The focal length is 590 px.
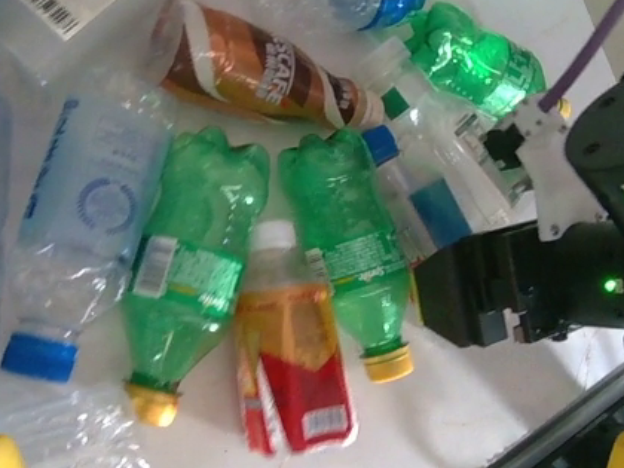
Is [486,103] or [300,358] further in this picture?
[486,103]

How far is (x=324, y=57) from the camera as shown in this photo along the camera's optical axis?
0.440m

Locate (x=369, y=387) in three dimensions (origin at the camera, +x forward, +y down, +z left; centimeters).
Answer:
(39.8, 10.5, -3.9)

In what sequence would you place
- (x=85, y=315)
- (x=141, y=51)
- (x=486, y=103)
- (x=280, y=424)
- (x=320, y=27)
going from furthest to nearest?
(x=486, y=103) > (x=320, y=27) > (x=141, y=51) > (x=280, y=424) > (x=85, y=315)

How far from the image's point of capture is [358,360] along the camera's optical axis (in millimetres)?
399

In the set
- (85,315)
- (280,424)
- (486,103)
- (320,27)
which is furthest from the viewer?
(486,103)

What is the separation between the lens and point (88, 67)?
0.311m

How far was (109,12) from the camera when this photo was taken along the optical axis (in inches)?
12.19

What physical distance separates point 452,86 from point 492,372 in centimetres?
22.4

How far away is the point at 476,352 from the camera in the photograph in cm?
45.1

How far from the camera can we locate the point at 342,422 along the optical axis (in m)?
0.315

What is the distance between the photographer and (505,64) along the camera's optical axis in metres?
0.459

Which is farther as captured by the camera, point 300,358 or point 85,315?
point 300,358

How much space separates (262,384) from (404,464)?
0.482 ft

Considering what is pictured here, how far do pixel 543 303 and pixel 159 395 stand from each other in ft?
0.676

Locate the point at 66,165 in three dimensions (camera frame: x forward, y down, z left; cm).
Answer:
(28.0, -3.3, 11.9)

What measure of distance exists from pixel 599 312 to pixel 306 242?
16.5 centimetres

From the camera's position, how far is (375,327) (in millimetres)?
359

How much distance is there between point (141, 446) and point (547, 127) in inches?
11.16

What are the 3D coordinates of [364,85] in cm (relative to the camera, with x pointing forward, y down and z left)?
(42.6, -10.7, -3.8)

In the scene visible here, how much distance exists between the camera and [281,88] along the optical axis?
0.358m

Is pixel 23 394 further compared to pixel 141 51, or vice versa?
pixel 141 51

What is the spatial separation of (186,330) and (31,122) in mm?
141
